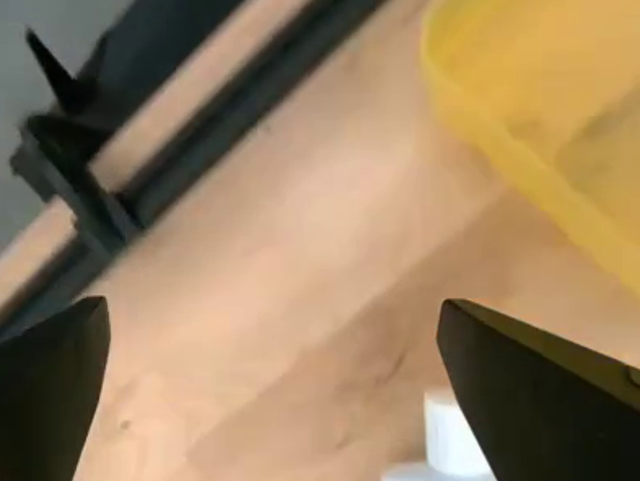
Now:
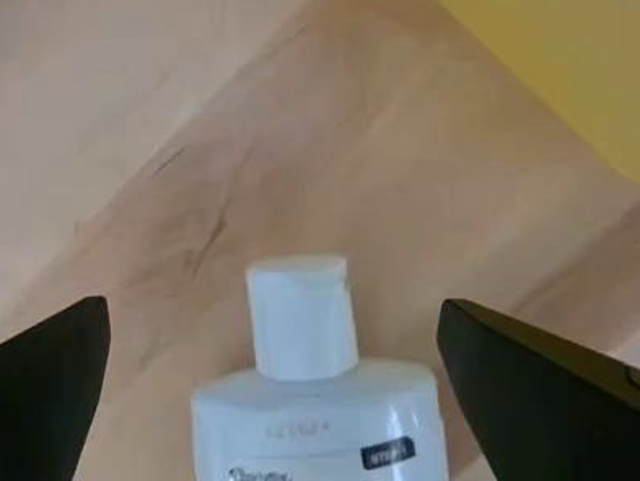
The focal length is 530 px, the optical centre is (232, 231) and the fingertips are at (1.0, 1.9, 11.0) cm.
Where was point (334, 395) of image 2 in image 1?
out of view
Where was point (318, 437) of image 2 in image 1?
out of view
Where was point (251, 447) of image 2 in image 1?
out of view
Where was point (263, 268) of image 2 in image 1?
[435, 400]
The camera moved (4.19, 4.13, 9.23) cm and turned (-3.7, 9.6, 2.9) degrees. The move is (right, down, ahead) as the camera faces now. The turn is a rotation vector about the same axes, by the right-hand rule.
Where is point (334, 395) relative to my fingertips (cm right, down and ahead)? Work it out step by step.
Match in image 1: out of view, so can't triangulate
Depth ≈ 13.9 cm
Right of the camera = (x - centre x) · depth / focal length = (334 - 232) · 13.9 / 530 = 2.7 cm
Down from the camera = (y - centre y) · depth / focal length = (395 - 231) · 13.9 / 530 = 4.3 cm
From the fingertips = (right, down, depth) - fingertips = (2.7, 4.3, 13.9) - (1.0, 1.9, 11.0) = (1.7, 2.4, 2.9) cm
Would the fingertips close on that exact spot? no
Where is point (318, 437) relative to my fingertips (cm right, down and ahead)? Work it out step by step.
Match in image 1: out of view, so can't triangulate
Depth ≈ 13.6 cm
Right of the camera = (x - centre x) · depth / focal length = (318 - 232) · 13.6 / 530 = 2.2 cm
Down from the camera = (y - centre y) · depth / focal length = (437 - 231) · 13.6 / 530 = 5.3 cm
From the fingertips = (right, down, depth) - fingertips = (2.2, 5.3, 13.6) - (1.0, 1.9, 11.0) = (1.2, 3.4, 2.6) cm
Would the fingertips close on that exact spot? no
